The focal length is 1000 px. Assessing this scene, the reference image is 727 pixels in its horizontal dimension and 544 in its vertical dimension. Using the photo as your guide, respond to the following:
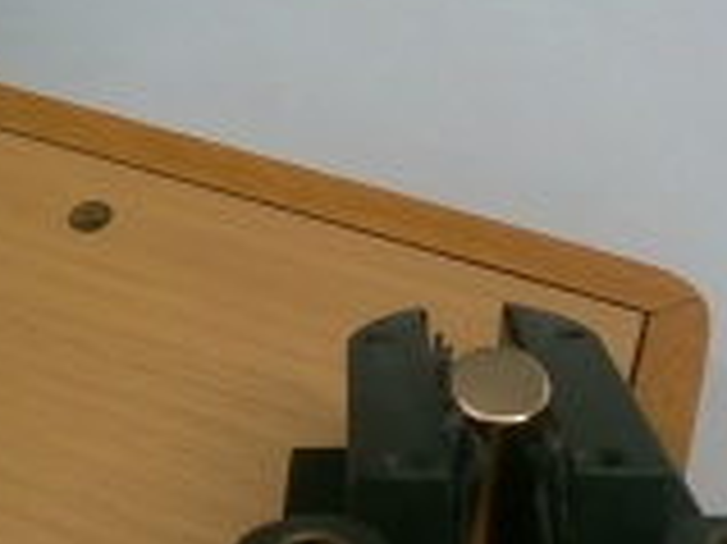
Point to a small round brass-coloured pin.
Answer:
(500,386)

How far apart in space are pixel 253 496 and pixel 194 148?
70 mm

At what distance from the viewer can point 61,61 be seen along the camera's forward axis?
0.663ft

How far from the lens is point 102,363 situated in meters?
0.113

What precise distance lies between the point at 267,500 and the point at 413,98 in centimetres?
12.3

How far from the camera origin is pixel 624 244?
183mm

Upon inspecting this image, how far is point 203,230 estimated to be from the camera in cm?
13.7

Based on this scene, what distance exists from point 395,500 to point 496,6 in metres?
0.172

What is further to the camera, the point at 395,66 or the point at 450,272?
the point at 395,66

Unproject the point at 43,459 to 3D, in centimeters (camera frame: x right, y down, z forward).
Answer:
(-3.2, 1.9, 10.0)

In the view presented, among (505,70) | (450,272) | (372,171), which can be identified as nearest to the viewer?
(450,272)

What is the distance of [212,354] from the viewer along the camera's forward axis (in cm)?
11.6

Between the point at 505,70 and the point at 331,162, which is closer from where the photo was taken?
the point at 331,162

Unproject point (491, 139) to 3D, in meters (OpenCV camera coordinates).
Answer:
(0.025, -0.026, 0.198)

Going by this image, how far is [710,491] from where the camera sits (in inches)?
5.93

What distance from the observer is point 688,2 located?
233mm

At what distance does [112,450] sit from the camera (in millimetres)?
102

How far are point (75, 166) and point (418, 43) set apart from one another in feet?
0.306
